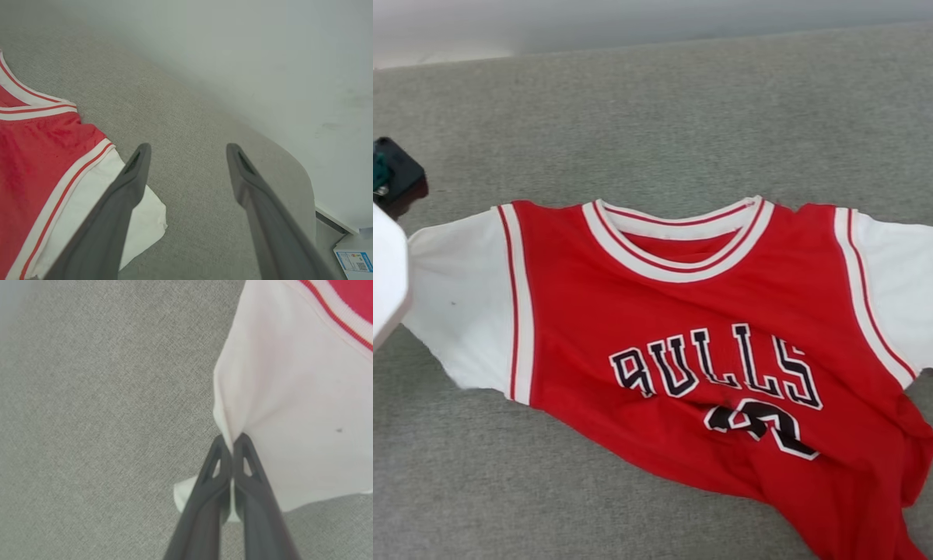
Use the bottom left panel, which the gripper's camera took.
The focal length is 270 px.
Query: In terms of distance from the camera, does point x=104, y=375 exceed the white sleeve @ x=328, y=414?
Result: yes
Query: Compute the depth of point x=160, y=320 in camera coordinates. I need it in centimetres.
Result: 19.9 centimetres
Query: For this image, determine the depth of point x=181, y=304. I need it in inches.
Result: 7.5 inches
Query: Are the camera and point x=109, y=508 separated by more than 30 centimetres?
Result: no
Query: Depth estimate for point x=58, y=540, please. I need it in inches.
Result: 10.2 inches
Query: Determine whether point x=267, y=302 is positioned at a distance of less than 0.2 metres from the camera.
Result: yes
